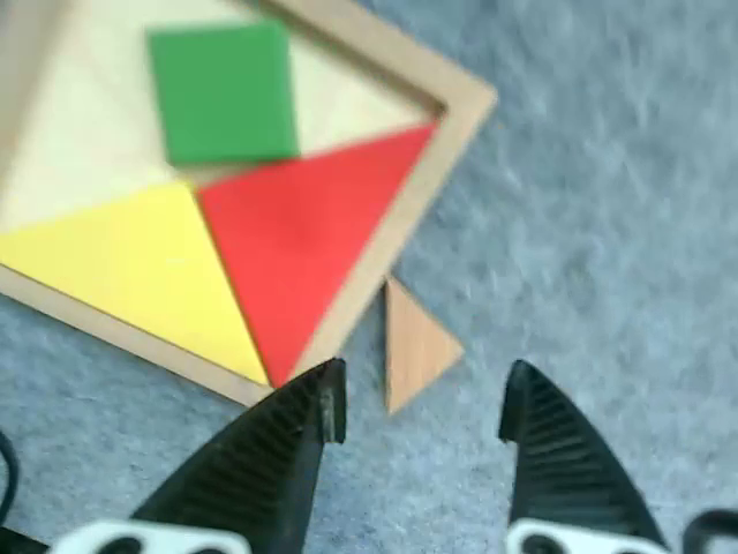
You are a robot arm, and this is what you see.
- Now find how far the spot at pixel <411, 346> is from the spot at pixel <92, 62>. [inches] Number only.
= 4.8
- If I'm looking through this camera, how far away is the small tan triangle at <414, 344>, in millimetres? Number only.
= 164
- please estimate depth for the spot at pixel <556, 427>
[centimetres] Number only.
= 9.9
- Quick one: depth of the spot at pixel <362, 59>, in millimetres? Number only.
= 141
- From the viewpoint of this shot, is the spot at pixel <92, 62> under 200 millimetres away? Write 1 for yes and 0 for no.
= 1
